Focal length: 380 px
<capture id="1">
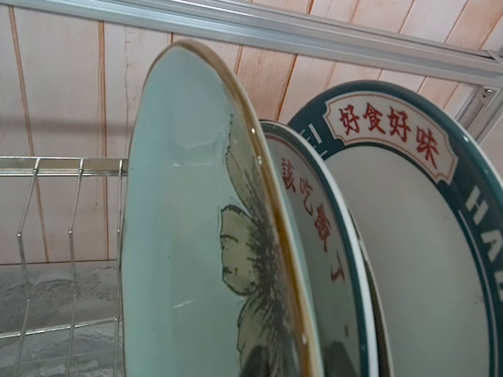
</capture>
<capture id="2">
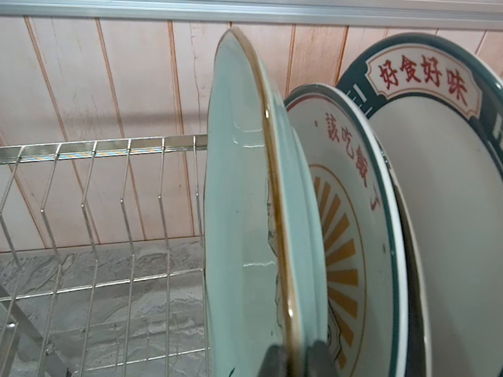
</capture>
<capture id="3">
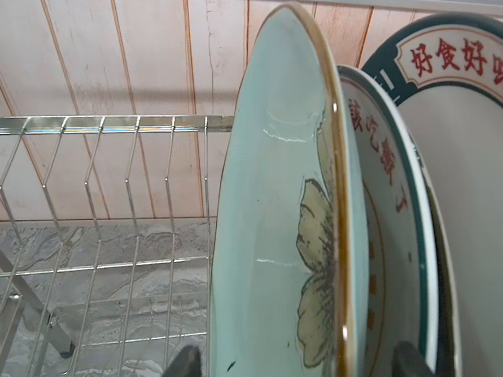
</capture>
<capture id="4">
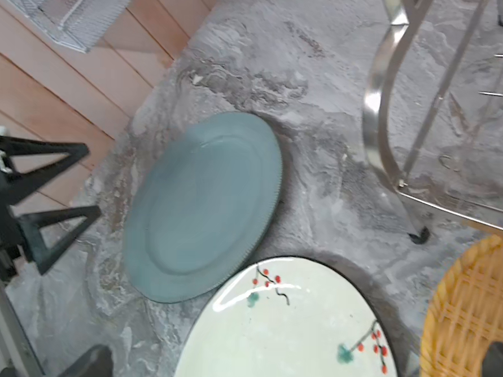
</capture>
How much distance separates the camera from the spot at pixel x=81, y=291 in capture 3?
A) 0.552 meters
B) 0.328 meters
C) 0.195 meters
A
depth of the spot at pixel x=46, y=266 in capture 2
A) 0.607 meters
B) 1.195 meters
A
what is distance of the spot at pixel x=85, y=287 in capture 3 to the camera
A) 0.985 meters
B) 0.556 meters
B
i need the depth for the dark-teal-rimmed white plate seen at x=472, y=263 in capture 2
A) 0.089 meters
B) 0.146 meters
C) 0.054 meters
B
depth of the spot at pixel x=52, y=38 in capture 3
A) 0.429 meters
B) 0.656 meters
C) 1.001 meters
A
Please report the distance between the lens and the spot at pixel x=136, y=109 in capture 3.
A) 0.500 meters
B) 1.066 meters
A
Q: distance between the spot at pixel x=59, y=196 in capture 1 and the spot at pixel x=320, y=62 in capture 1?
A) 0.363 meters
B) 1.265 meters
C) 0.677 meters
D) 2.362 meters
A
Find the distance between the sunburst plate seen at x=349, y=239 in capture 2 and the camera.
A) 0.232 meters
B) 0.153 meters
B
